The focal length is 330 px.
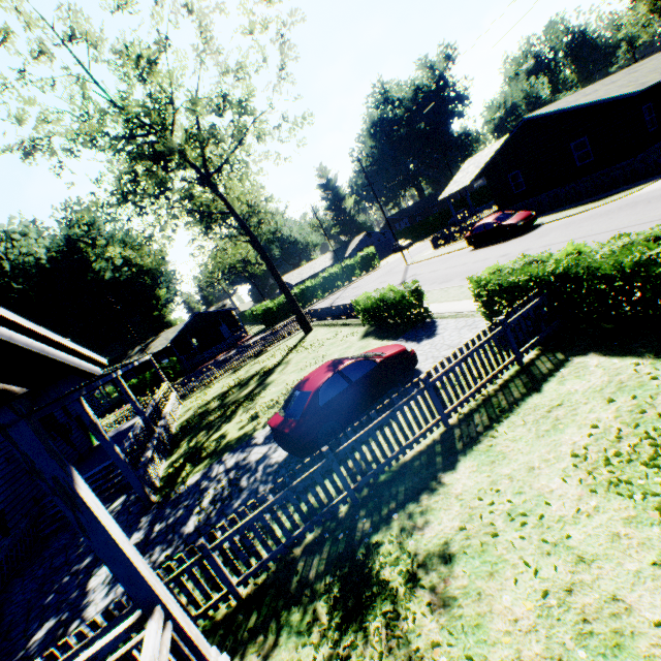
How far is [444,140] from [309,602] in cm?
7623

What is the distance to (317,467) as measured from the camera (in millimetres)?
6105

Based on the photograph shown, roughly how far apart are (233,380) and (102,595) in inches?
636

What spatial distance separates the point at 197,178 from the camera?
27.0 m

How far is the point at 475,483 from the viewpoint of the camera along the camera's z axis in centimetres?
543

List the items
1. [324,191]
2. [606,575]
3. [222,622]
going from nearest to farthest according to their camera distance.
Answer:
[606,575] < [222,622] < [324,191]

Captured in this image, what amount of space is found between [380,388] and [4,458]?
15.6 metres

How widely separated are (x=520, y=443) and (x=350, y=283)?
136 ft

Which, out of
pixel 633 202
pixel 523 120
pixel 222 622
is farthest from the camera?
pixel 523 120

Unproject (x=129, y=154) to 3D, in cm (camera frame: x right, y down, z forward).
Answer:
(-1206, -1057, 1984)

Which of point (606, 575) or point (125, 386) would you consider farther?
point (125, 386)

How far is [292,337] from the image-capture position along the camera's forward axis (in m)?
28.6

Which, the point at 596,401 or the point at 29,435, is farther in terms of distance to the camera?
the point at 596,401

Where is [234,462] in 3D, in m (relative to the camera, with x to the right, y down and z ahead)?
(-3.12, 4.30, 10.80)

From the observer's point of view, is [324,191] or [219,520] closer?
[219,520]

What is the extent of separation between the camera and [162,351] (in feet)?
167

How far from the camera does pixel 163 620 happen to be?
3.34 metres

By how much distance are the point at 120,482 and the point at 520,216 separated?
87.1 ft

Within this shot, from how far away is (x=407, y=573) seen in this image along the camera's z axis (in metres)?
4.60

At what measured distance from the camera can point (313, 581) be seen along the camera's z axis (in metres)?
5.23

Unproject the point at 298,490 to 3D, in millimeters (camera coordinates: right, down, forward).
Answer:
(-574, 2908, 6023)

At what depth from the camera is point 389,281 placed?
101 feet

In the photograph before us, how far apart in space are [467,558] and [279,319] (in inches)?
1671
